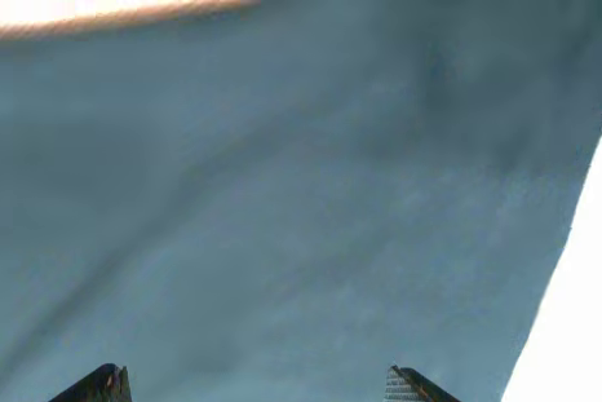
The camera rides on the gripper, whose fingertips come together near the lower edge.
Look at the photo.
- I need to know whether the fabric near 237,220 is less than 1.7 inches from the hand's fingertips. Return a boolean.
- False
